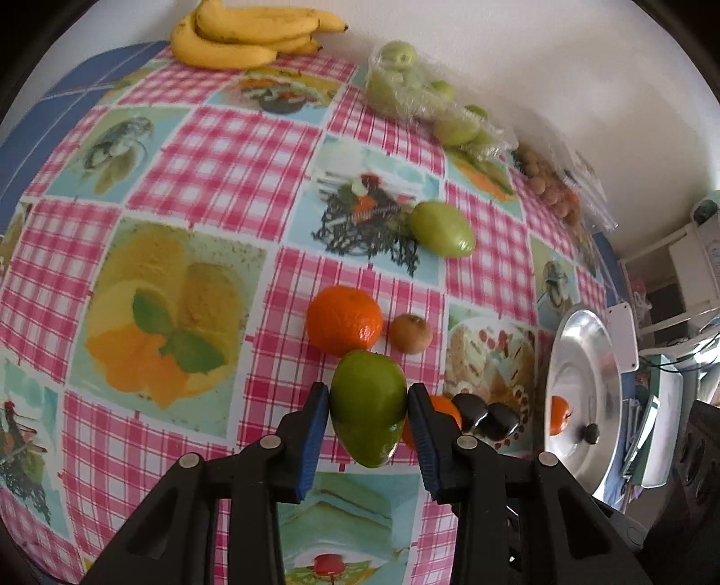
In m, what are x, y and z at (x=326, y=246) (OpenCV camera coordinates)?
(-0.025, -0.046, 0.179)

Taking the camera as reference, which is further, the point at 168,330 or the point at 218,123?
the point at 218,123

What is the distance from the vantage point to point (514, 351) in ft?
0.728

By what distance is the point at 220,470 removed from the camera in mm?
68

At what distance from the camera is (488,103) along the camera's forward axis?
29.8cm

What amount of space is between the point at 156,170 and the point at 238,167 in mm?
68

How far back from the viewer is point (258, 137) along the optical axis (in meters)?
0.180

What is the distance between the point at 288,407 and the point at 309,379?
2.0cm

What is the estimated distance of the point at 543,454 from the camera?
6.7cm

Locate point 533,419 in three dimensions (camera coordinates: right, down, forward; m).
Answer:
(0.161, 0.097, 0.214)

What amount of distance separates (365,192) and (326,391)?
0.157m

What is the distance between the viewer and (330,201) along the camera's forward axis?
0.620ft

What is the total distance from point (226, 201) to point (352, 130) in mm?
138

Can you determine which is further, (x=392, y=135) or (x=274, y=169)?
(x=392, y=135)

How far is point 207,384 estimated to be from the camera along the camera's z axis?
0.131 metres

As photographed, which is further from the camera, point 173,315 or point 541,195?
point 541,195

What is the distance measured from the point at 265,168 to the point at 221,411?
0.552ft

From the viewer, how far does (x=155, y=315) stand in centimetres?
12.7

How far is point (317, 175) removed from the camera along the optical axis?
7.51 inches

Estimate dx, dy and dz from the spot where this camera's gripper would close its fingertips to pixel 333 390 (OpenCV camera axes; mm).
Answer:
(-14, -1, -8)

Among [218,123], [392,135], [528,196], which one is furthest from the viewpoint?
[528,196]

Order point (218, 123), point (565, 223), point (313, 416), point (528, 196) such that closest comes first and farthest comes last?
point (313, 416) < point (218, 123) < point (528, 196) < point (565, 223)

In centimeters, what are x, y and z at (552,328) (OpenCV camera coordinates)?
(20.9, 1.3, 25.7)

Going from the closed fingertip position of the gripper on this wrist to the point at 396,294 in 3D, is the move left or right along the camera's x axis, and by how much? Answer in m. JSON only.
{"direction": "right", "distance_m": 0.022}

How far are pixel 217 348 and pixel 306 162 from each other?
153 millimetres

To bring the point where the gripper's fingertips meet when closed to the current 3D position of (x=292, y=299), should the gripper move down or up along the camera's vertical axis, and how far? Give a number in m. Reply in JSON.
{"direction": "up", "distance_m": 0.045}

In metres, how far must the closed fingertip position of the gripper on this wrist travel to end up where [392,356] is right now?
0.050
